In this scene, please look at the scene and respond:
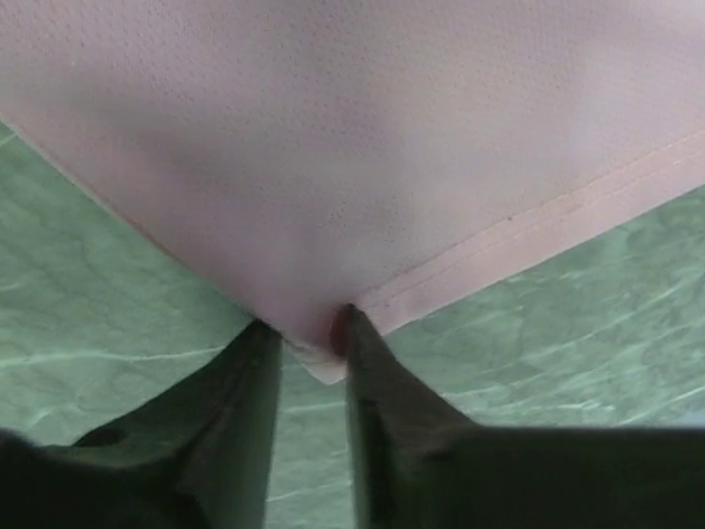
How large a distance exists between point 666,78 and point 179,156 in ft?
0.310

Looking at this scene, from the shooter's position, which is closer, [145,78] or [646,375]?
[145,78]

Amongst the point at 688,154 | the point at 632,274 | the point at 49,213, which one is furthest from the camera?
the point at 632,274

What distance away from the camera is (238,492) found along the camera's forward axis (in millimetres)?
94

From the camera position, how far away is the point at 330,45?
93 mm

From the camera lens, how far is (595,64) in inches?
4.41

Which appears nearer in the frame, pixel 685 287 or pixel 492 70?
pixel 492 70

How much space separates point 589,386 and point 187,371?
0.168 meters

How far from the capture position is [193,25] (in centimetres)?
8.4

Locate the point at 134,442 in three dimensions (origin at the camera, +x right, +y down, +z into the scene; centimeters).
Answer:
(-2.5, 2.0, 7.0)

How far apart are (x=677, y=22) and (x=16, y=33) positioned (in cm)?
10.8

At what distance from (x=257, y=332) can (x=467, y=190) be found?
53mm

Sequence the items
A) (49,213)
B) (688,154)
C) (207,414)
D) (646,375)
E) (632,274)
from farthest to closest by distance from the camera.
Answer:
(646,375) → (632,274) → (688,154) → (49,213) → (207,414)

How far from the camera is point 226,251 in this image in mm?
122

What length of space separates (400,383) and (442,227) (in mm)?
50

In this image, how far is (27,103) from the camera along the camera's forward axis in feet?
0.281

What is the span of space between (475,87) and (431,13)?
19 millimetres

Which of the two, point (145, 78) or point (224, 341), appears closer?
point (145, 78)

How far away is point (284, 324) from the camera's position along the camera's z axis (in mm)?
147

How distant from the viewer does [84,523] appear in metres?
0.046

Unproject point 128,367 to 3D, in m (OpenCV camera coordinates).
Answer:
(-0.055, 0.025, 0.148)

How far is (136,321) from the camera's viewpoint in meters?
0.135

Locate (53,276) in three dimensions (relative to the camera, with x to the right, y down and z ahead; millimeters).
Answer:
(-58, 2, 117)
